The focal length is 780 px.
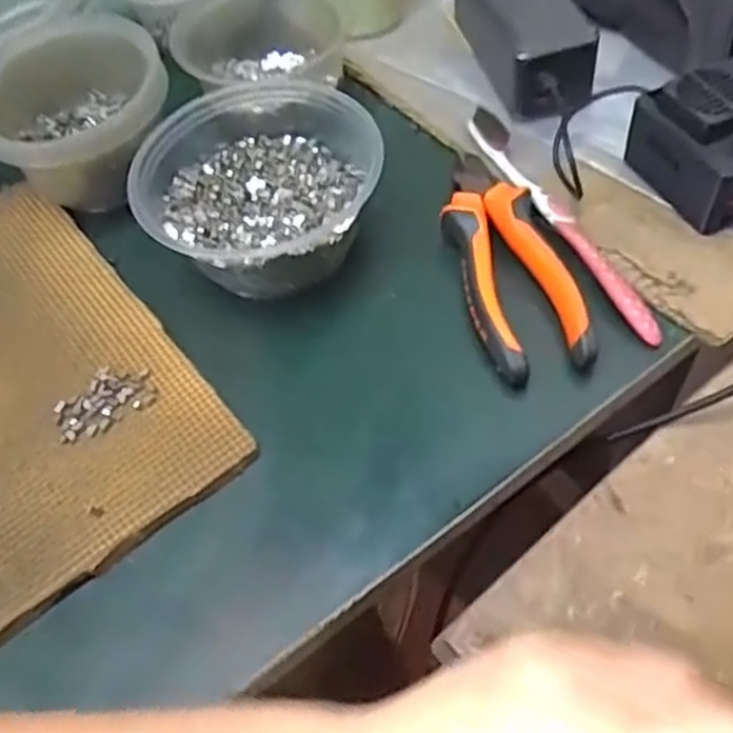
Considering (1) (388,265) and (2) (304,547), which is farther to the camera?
(1) (388,265)

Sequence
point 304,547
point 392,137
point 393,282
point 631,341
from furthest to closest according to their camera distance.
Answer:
point 392,137 → point 393,282 → point 631,341 → point 304,547

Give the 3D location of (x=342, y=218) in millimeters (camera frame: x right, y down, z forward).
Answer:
(-13, -79, 415)

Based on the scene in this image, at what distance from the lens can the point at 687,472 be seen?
38.2 cm

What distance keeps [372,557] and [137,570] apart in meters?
0.110

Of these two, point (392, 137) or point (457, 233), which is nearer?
point (457, 233)

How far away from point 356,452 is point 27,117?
0.308 m

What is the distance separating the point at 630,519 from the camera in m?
0.373

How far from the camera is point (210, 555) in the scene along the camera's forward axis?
364 mm

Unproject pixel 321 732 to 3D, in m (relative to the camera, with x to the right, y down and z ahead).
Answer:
(-0.013, 0.110, 0.235)

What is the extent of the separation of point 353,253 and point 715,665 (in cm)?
28.2

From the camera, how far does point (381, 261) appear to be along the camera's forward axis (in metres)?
0.455

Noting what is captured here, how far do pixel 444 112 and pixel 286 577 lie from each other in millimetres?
314

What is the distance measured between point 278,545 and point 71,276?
0.215m

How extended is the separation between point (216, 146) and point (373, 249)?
0.112 m

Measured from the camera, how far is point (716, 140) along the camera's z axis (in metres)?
0.406

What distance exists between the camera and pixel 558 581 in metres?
0.360

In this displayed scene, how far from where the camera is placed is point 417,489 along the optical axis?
372 mm

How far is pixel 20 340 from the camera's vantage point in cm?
43.3

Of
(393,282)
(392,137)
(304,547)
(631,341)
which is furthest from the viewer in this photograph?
(392,137)

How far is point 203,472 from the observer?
1.244 feet

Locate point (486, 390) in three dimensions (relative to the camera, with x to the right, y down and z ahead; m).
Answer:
(0.062, 0.012, 0.401)

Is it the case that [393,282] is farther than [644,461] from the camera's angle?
Yes
